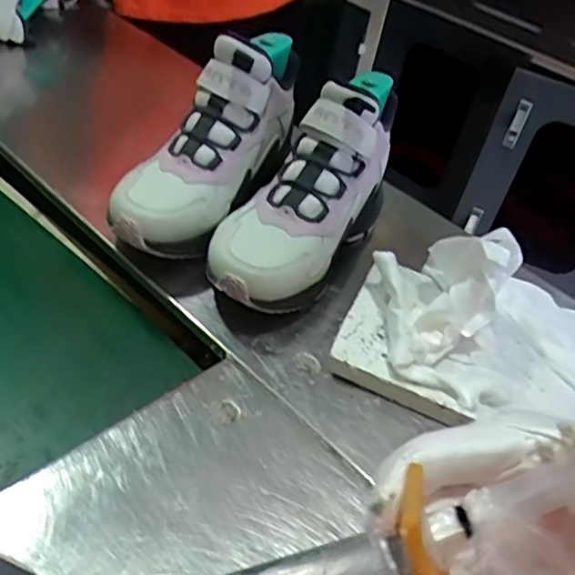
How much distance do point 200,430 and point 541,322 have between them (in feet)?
0.894

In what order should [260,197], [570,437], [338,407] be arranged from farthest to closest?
[260,197] > [338,407] > [570,437]

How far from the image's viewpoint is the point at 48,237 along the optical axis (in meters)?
0.531

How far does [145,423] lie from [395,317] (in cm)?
18.1

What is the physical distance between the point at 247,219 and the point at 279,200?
0.027 m

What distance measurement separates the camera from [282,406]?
395 millimetres

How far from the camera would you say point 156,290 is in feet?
1.508

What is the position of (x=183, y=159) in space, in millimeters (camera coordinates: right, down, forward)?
(-80, -98, 469)

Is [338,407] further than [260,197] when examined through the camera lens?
No

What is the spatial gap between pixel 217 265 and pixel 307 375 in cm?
9.8

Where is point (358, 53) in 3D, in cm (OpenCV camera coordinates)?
(20.5, -67.3, 176.0)

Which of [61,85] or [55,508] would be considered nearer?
[55,508]

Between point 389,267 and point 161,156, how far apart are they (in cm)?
19.9

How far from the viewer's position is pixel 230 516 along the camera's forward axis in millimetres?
333

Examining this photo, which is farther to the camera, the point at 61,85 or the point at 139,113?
the point at 61,85

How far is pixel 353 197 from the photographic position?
46.0 centimetres

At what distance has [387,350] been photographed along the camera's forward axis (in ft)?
1.388

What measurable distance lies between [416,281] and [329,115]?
146 millimetres

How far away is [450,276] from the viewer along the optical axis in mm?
449

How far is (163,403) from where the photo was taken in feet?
1.244

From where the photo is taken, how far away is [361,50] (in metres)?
1.748

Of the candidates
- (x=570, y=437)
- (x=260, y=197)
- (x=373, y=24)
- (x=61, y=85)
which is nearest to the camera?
(x=570, y=437)

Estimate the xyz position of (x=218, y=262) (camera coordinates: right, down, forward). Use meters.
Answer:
(-0.048, -0.017, 0.423)
